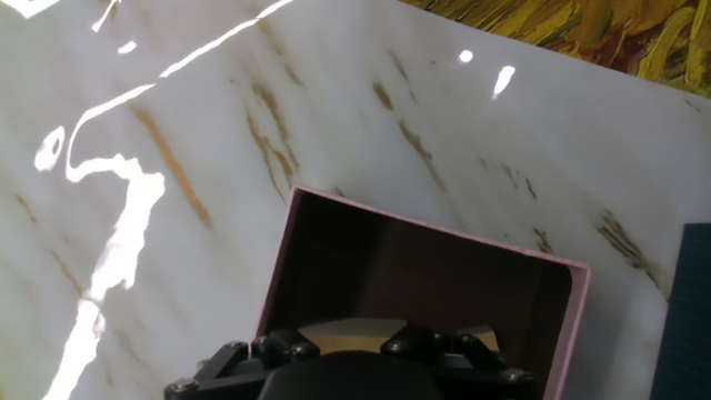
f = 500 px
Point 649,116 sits 30.3cm from the camera.
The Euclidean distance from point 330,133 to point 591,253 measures 17.3cm.
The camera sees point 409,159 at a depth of 31.1cm.
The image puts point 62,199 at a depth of 32.3cm.
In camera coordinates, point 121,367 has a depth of 31.4cm.
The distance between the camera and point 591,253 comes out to 29.9cm.
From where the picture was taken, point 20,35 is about 33.1cm away.
